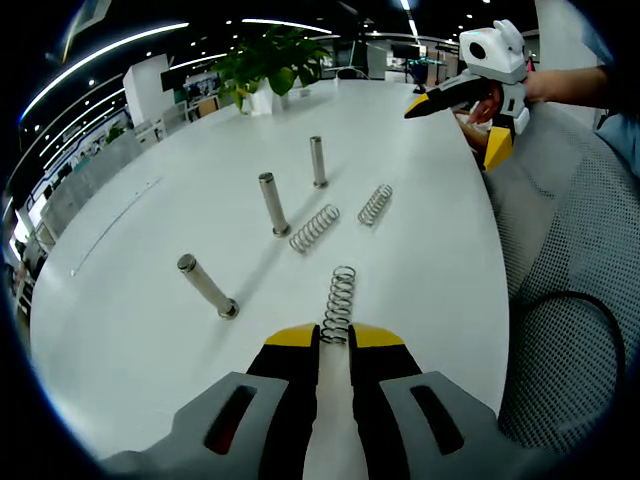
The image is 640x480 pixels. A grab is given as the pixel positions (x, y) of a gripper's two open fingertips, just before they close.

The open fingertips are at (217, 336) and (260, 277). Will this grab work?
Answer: No

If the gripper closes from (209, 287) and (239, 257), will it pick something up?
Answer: No

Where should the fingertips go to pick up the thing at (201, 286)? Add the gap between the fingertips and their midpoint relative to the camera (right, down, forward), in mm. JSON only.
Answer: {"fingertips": [[192, 308], [228, 272]], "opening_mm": 34, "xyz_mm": [-74, 36, 115]}

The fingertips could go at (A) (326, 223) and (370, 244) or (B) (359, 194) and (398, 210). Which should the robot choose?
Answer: B

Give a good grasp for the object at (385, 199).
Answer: [[360, 200], [393, 211]]

